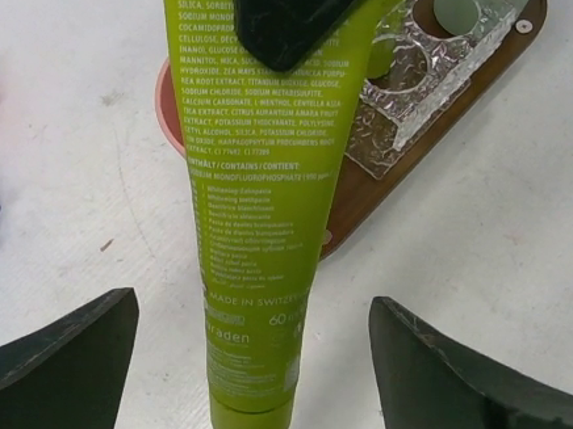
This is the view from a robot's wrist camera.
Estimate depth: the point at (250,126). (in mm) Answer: 112 millimeters
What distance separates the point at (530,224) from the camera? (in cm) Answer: 36 centimeters
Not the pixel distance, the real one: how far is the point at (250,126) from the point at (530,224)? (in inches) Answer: 12 inches
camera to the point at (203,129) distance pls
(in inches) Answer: 4 inches
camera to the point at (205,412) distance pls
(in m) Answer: 0.33 meters
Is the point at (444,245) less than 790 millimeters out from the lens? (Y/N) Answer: Y
